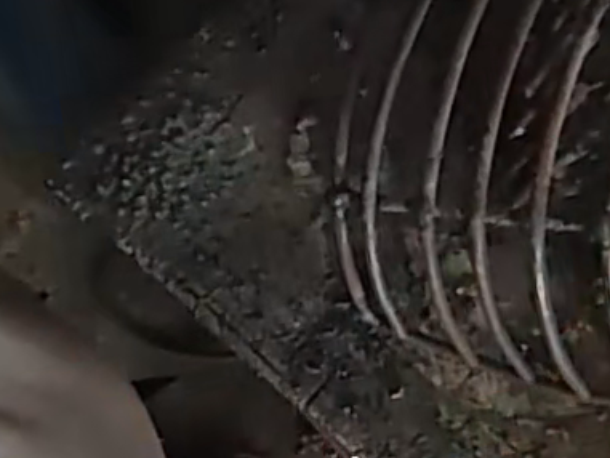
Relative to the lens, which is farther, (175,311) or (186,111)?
(175,311)

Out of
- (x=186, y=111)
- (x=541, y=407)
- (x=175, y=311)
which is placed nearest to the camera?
(x=541, y=407)

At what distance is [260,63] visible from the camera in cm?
42.0

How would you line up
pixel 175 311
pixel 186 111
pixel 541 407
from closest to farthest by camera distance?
pixel 541 407 < pixel 186 111 < pixel 175 311

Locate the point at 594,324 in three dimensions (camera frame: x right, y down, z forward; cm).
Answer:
(12.0, 4.0, 38.3)

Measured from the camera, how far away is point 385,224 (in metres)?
0.394

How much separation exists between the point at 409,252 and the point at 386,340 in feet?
0.125

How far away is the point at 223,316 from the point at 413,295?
7.7 cm

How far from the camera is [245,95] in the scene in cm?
41.5

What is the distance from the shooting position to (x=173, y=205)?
0.401 m

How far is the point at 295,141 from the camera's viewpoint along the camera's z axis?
0.408m

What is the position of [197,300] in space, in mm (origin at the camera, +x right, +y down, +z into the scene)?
(-42, 29, 389)

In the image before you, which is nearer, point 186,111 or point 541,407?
point 541,407

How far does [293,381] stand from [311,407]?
0.012 m

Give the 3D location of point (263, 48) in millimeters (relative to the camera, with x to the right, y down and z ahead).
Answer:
(-17, -77, 420)

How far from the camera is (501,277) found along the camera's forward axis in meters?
0.395

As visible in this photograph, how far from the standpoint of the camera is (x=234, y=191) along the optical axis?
403mm

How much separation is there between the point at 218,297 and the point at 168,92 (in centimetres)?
9.1

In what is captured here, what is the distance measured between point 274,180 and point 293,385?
87 millimetres

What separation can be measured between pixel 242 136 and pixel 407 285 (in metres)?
0.094

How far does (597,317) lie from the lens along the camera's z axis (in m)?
0.383

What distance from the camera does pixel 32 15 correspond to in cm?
138.1
